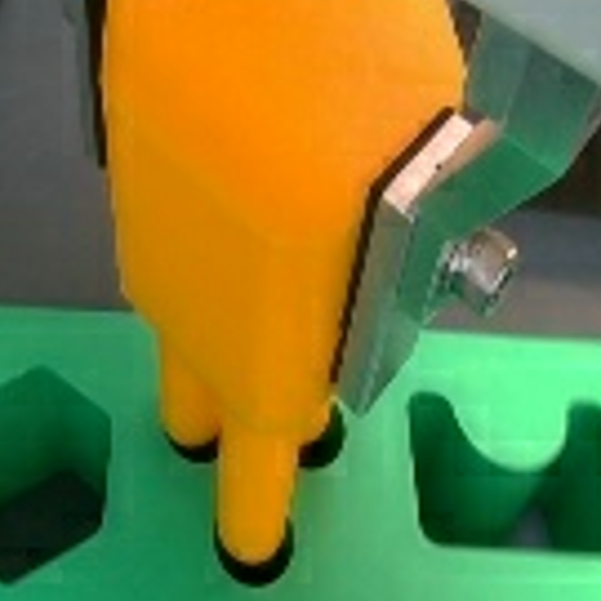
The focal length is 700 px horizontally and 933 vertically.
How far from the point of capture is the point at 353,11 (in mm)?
140

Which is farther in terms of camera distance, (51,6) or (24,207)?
(51,6)

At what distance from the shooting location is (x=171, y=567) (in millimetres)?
180

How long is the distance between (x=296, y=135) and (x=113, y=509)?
10.4cm

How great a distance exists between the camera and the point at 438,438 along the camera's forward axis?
22.6 centimetres

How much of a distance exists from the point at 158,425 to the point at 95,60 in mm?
85

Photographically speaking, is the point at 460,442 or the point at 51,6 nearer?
the point at 460,442

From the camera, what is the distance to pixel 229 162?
0.398ft

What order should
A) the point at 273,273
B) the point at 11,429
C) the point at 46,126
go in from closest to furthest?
the point at 273,273, the point at 11,429, the point at 46,126

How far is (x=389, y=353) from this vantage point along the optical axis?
13.2 cm

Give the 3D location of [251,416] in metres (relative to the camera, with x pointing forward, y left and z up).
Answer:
(0.145, 0.010, -0.018)

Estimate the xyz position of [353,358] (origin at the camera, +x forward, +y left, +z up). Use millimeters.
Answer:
(135, -10, -8)

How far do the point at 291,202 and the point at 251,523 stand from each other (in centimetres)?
7.4

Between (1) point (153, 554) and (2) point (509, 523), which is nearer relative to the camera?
(1) point (153, 554)

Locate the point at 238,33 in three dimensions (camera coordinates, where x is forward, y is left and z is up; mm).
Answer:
(133, 12, 37)

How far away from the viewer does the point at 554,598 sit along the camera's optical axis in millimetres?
192

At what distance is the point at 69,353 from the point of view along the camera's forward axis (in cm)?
20.9

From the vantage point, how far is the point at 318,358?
13.6 cm

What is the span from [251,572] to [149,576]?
0.03 meters

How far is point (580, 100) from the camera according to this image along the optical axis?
3.69 inches

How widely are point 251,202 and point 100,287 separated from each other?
0.599 feet

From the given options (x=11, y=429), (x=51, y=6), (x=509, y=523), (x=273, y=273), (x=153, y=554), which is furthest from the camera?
(x=51, y=6)
